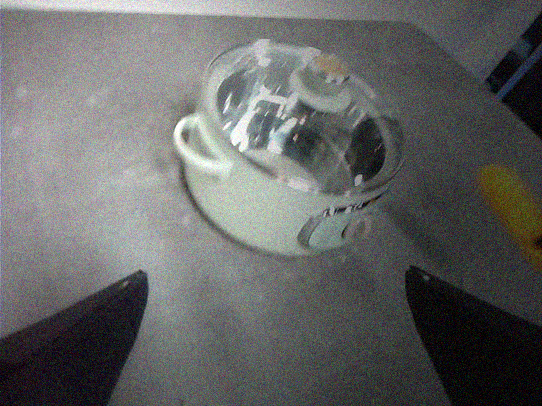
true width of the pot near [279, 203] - 0.216 meters.
